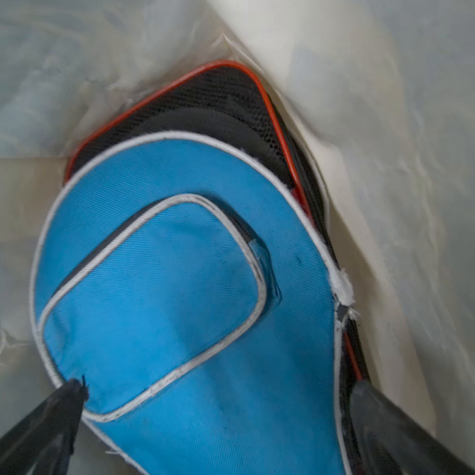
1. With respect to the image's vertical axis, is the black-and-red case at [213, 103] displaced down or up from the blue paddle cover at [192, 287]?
Up
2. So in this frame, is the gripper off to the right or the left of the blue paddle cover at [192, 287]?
Right
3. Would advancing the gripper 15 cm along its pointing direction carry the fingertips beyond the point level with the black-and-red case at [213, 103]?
Yes
